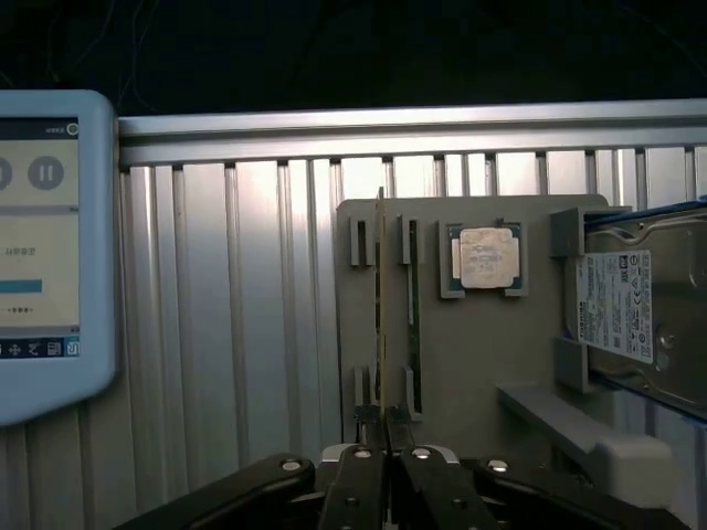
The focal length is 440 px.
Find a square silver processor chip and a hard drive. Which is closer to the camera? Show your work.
Square silver processor chip: pixel (489, 251), depth ≈ 31.3 cm
Hard drive: pixel (636, 293), depth ≈ 24.3 cm
Depths: 24.3 < 31.3
Answer: hard drive
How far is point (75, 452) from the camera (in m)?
0.326
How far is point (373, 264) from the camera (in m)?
0.322
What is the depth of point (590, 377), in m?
0.295
